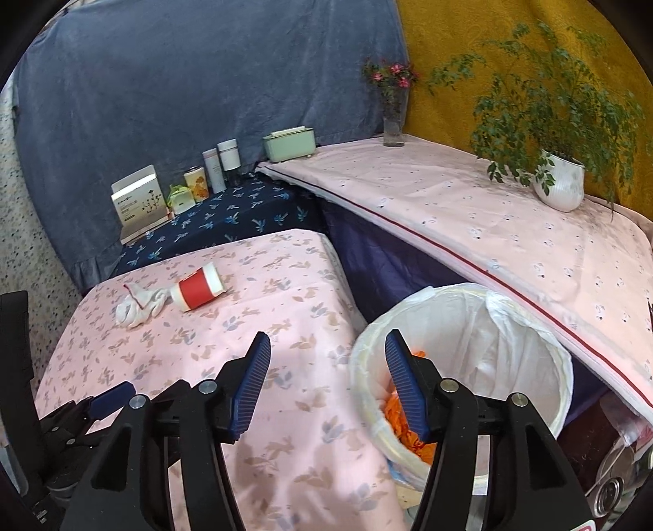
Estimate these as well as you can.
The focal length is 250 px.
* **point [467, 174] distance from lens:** 61.8 cm
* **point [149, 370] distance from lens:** 27.1 cm
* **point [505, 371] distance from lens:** 27.9 cm
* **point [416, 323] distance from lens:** 32.6 cm
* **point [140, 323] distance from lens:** 34.8 cm
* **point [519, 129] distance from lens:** 40.3 cm
